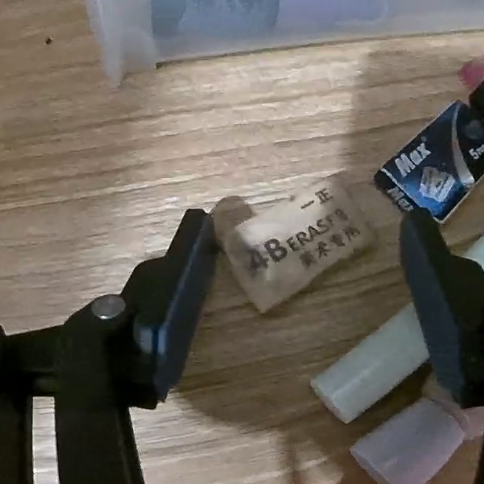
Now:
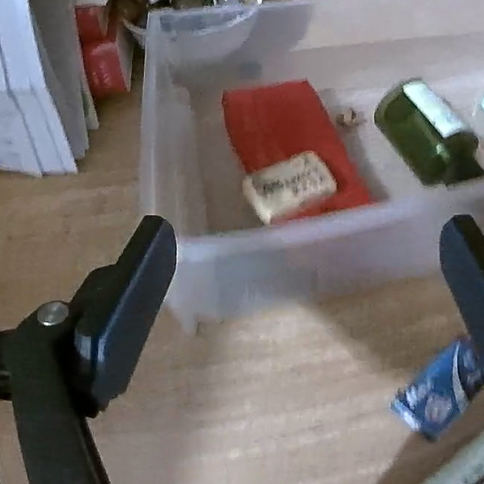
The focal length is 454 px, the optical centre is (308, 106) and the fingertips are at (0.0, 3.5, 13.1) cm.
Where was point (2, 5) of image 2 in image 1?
out of view
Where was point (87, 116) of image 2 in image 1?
out of view
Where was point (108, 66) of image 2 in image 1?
out of view
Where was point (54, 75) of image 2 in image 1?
out of view
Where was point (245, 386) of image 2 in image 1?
[183, 143]
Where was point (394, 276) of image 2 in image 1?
[366, 33]
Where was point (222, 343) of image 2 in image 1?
[155, 94]
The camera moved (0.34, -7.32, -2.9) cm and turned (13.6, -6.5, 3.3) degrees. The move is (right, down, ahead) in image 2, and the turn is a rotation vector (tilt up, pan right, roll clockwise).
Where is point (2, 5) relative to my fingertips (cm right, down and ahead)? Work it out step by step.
In image 1: out of view, so can't triangulate
Depth ~ 17.8 cm
Right of the camera ~ -14.7 cm
Down from the camera ~ -4.8 cm
From the fingertips = (right, down, depth) - fingertips = (-14.7, -4.8, 17.8) - (0.0, 3.5, 13.1) = (-14.7, -8.3, 4.7) cm
Is that point where the fingertips would close? no
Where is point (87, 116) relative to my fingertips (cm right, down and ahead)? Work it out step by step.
In image 1: out of view, so can't triangulate
Depth ~ 27.9 cm
Right of the camera ~ -14.8 cm
Down from the camera ~ 0.7 cm
From the fingertips = (right, down, depth) - fingertips = (-14.8, 0.7, 27.9) - (0.0, 3.5, 13.1) = (-14.8, -2.8, 14.8) cm
Is that point where the fingertips would close? no
